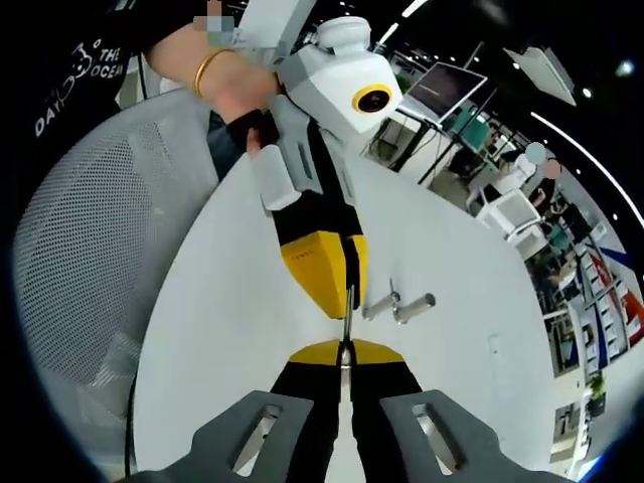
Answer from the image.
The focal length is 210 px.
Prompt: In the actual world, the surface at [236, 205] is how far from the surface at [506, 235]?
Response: The distance is about 230.1cm.

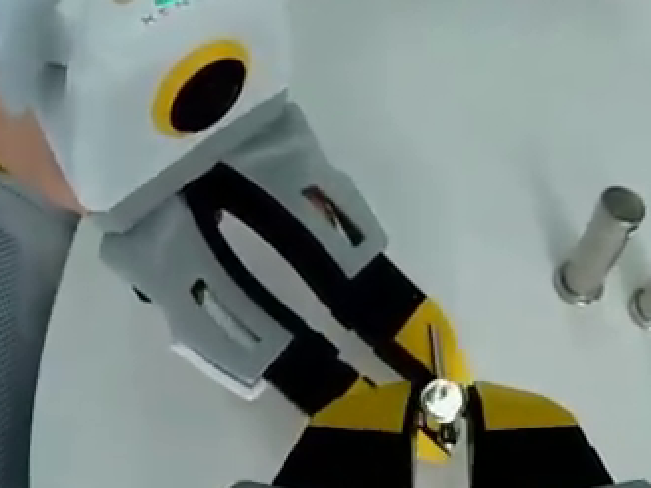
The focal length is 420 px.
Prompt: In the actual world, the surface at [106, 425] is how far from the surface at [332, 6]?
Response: The distance is about 42.5cm.

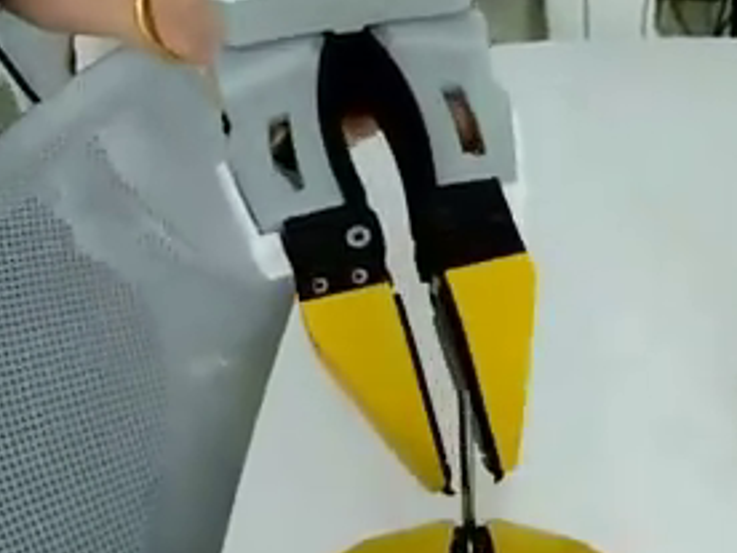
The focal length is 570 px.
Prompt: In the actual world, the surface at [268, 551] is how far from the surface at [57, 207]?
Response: The distance is about 18.6cm.

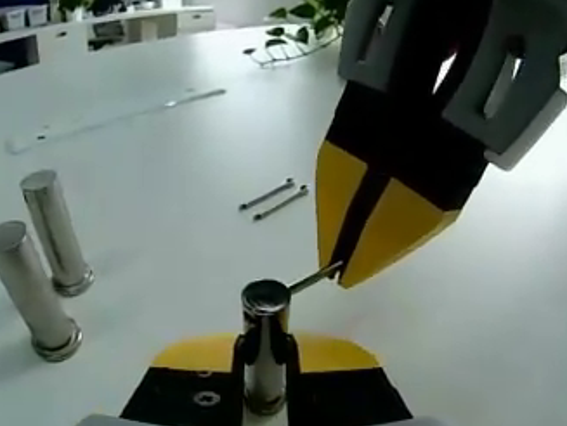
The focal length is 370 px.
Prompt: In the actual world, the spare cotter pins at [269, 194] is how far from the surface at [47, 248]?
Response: The distance is about 15.8cm.

